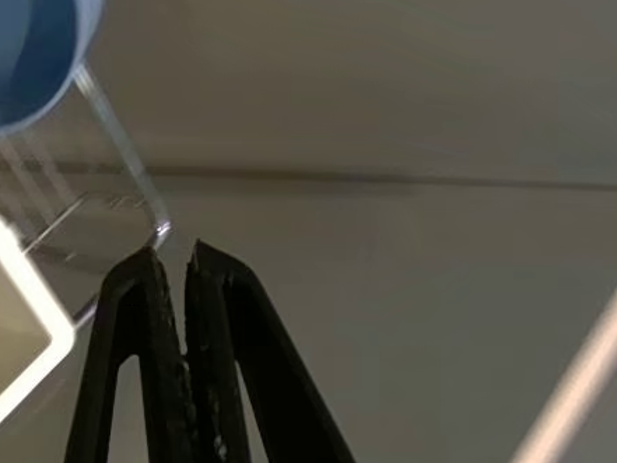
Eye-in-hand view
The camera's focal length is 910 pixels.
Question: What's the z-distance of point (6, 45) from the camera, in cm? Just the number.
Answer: 36.4

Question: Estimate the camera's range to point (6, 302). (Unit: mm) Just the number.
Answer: 368

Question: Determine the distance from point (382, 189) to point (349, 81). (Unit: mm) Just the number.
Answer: 63

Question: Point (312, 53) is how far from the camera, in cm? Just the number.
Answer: 46.6

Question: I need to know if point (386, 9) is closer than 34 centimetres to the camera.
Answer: no

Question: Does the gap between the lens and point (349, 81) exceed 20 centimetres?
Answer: yes

